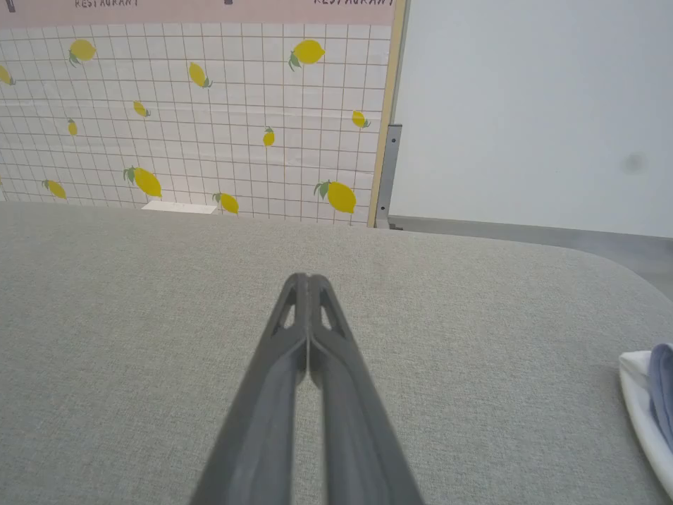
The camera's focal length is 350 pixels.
### depth from camera for the surface at (81, 290)
Round it.
30 cm

### I need to know which of the surface at (531, 222) and the surface at (494, 316) is farther from the camera.
the surface at (531, 222)

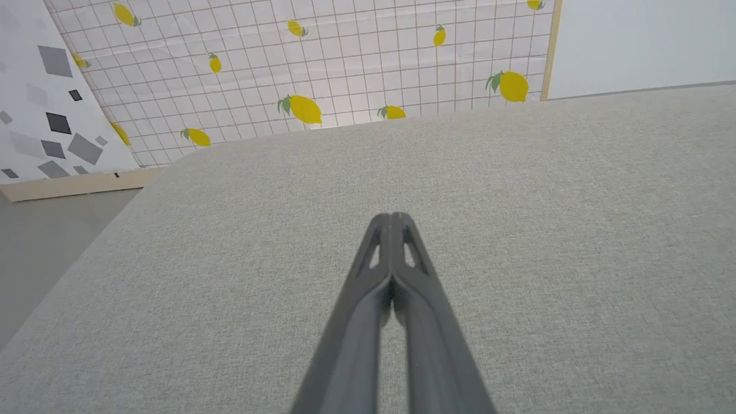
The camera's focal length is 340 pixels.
### depth from camera for the surface at (103, 179)
Round it.
108 cm

### I need to know which of the surface at (730, 192) and the surface at (661, 157) is farther from the camera.
the surface at (661, 157)

